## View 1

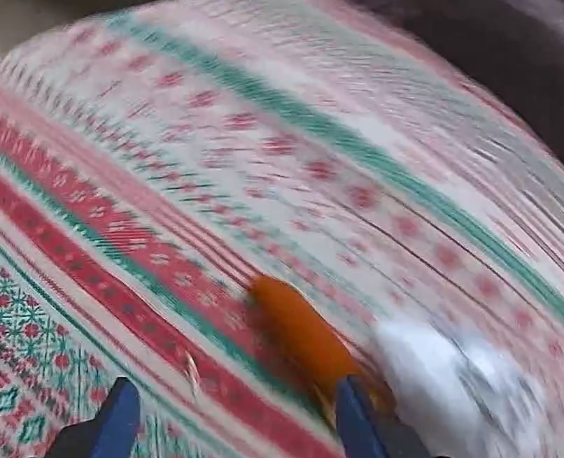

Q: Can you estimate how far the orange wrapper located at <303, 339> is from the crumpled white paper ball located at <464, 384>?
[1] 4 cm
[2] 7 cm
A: [2] 7 cm
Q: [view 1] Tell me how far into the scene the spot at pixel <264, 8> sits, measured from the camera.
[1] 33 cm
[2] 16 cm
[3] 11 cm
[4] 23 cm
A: [1] 33 cm
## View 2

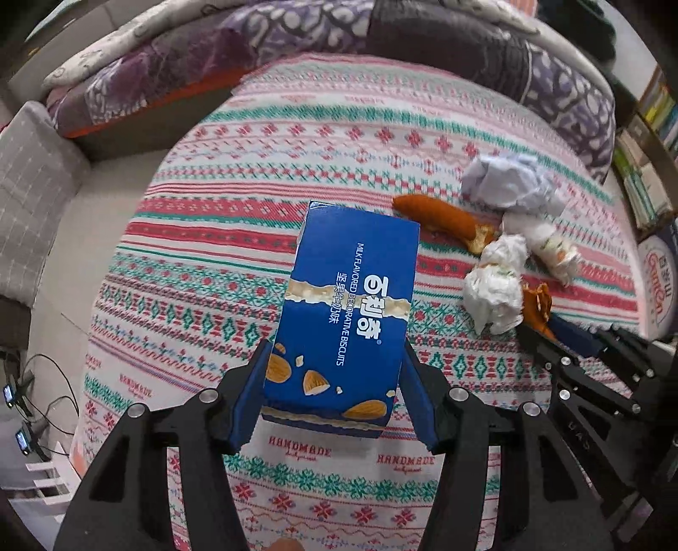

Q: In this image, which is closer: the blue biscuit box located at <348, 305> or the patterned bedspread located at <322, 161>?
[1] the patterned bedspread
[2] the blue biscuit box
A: [2] the blue biscuit box
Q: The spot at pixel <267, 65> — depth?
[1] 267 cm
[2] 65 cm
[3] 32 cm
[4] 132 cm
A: [3] 32 cm
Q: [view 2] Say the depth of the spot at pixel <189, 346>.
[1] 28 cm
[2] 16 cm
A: [2] 16 cm
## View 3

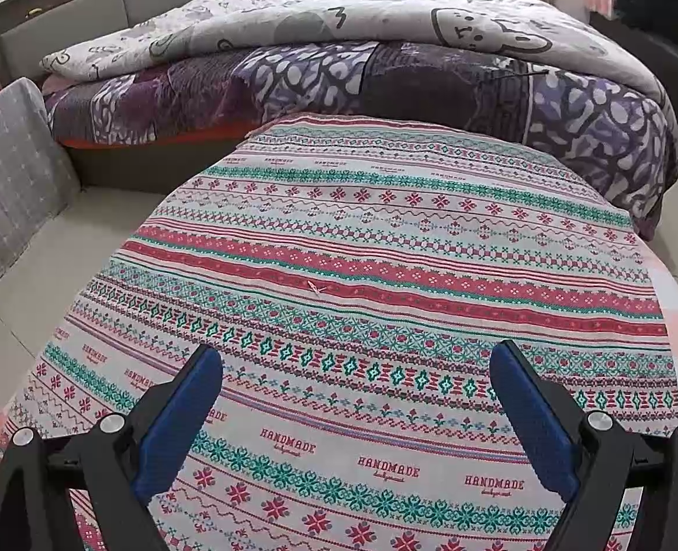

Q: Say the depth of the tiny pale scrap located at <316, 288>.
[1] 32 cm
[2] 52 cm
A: [1] 32 cm
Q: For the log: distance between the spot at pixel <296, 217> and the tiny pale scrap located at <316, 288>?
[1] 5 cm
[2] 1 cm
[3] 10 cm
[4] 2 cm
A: [3] 10 cm
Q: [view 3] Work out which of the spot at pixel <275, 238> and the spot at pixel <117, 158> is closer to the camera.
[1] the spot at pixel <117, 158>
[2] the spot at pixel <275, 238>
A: [2] the spot at pixel <275, 238>
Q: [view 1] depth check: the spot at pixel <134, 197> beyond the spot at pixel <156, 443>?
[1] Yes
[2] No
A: [1] Yes
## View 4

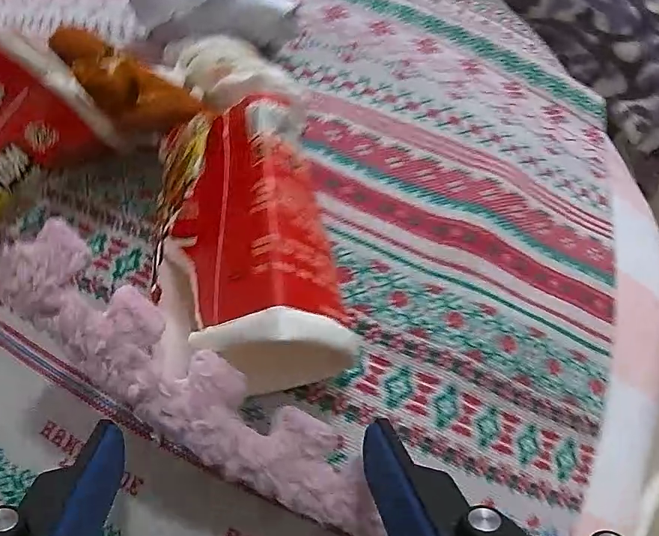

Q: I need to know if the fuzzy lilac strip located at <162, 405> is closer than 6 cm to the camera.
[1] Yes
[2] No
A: [2] No
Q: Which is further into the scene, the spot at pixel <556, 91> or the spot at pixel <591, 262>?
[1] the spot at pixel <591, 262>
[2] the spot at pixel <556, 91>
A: [2] the spot at pixel <556, 91>
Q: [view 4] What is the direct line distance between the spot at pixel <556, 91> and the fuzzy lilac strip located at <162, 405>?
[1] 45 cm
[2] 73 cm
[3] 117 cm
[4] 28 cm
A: [4] 28 cm
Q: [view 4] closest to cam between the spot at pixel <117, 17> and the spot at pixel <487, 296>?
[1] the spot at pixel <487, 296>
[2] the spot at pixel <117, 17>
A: [1] the spot at pixel <487, 296>
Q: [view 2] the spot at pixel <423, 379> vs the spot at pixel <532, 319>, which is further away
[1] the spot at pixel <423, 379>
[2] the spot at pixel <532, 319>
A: [2] the spot at pixel <532, 319>
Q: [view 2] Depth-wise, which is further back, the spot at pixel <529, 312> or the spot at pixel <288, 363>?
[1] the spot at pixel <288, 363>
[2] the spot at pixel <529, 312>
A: [2] the spot at pixel <529, 312>
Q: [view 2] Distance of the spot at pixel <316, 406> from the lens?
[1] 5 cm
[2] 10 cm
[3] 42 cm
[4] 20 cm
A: [2] 10 cm
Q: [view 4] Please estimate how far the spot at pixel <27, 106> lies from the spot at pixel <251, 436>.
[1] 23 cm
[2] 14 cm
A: [2] 14 cm
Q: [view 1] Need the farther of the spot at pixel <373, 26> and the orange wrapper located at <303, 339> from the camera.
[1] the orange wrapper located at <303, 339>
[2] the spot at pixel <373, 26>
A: [2] the spot at pixel <373, 26>
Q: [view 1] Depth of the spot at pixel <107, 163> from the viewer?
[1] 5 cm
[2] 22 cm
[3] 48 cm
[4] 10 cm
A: [2] 22 cm
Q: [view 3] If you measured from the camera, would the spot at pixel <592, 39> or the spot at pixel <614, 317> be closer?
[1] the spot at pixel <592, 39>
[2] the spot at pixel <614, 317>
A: [2] the spot at pixel <614, 317>
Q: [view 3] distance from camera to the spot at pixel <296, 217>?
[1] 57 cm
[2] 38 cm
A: [2] 38 cm
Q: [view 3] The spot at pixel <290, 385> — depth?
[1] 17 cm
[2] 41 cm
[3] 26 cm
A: [3] 26 cm
